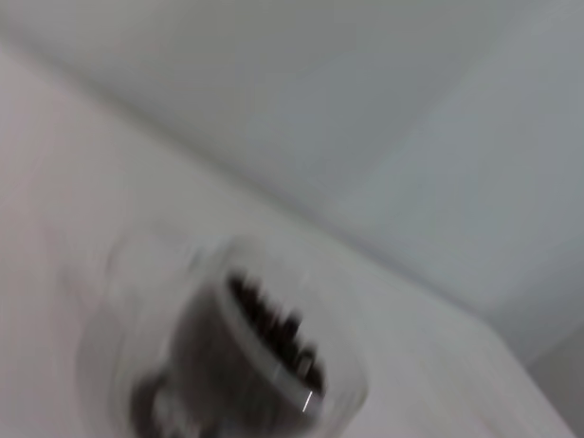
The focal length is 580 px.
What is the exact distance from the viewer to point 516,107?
0.626 metres

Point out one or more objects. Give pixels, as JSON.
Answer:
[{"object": "glass", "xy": [230, 362]}]

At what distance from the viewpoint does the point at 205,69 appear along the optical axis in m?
0.474

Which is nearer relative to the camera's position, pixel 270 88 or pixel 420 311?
pixel 270 88

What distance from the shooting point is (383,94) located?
553 millimetres

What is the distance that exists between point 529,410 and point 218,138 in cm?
55.5

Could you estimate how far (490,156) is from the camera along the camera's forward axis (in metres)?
0.668

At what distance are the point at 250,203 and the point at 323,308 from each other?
5.01 inches

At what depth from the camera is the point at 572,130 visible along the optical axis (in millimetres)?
681

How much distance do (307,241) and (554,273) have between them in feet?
1.545

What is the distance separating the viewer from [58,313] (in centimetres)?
28.0

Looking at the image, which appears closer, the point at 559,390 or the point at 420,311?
the point at 420,311

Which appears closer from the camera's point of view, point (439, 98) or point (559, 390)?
point (439, 98)

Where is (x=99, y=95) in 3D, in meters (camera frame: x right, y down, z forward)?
(-0.152, -0.098, 0.459)

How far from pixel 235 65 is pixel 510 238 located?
48.7 cm

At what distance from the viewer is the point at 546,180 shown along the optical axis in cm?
72.9

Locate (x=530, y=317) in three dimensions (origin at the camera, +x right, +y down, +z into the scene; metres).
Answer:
(0.397, 0.164, 0.972)

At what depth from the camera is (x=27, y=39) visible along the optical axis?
0.408 meters
